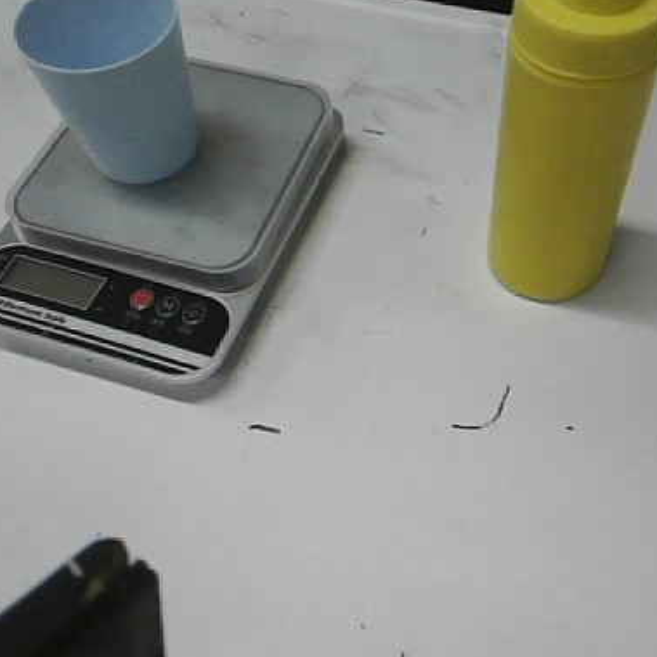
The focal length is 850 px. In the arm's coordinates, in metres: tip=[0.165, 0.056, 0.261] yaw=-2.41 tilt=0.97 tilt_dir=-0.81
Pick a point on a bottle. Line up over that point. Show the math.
Bottle: at (586, 40)
Where the gripper would land: below the picture
Gap right in the picture ~ 0.064 m
Gap up in the picture ~ 0.239 m
Picture right, in the arm's axes = (cos(yaw), sin(yaw)) = (cos(-2.41), sin(-2.41)) = (-0.744, -0.668)
Picture up, in the arm's axes = (-sin(yaw), cos(yaw)) = (0.668, -0.744)
Move = gap right * picture right + gap up * picture up = 0.064 * (-0.744, -0.668) + 0.239 * (0.668, -0.744) = (0.112, -0.221) m
Target = tip + move = (0.165, 0.056) + (0.112, -0.221) = (0.277, -0.165) m
Distance to move = sqrt(0.112**2 + (-0.221)**2) = 0.248 m
Lined up already (within 0.02 m)? 0.248 >= 0.02, so no
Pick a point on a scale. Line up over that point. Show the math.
Scale: at (132, 285)
Where the gripper would land: below the picture
Gap right in the picture ~ -0.151 m
Gap up in the picture ~ 0.243 m
Picture right, in the arm's axes = (cos(yaw), sin(yaw)) = (cos(-2.41), sin(-2.41)) = (-0.744, -0.668)
Picture up, in the arm's axes = (-sin(yaw), cos(yaw)) = (0.668, -0.744)
Move = gap right * picture right + gap up * picture up = -0.151 * (-0.744, -0.668) + 0.243 * (0.668, -0.744) = (0.275, -0.080) m
Target = tip + move = (0.165, 0.056) + (0.275, -0.080) = (0.440, -0.024) m
Distance to move = sqrt(0.275**2 + (-0.080)**2) = 0.286 m
Lined up already (within 0.02 m)? 0.286 >= 0.02, so no
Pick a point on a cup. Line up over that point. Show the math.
Cup: at (97, 37)
Where the gripper would land: below the picture
Gap right in the picture ~ -0.160 m
Gap up in the picture ~ 0.340 m
Picture right, in the arm's axes = (cos(yaw), sin(yaw)) = (cos(-2.41), sin(-2.41)) = (-0.744, -0.668)
Picture up, in the arm's axes = (-sin(yaw), cos(yaw)) = (0.668, -0.744)
Move = gap right * picture right + gap up * picture up = -0.160 * (-0.744, -0.668) + 0.340 * (0.668, -0.744) = (0.346, -0.146) m
Target = tip + move = (0.165, 0.056) + (0.346, -0.146) = (0.511, -0.090) m
Distance to move = sqrt(0.346**2 + (-0.146)**2) = 0.376 m
Lined up already (within 0.02 m)? 0.376 >= 0.02, so no
